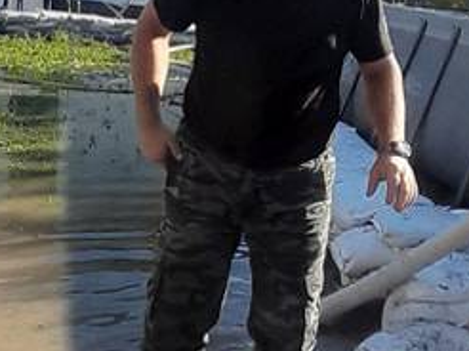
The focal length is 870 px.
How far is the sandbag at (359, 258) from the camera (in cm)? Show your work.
Edge pixels: (334, 267), (388, 239)
Actual span ≈ 27.4 cm
Span in pixels = √((388 - 334)² + (267 - 239)²) = 61 px
Distance from the camera = focal length × actual span / span in pixels = 870 × 27.4 / 61 = 390.8 cm
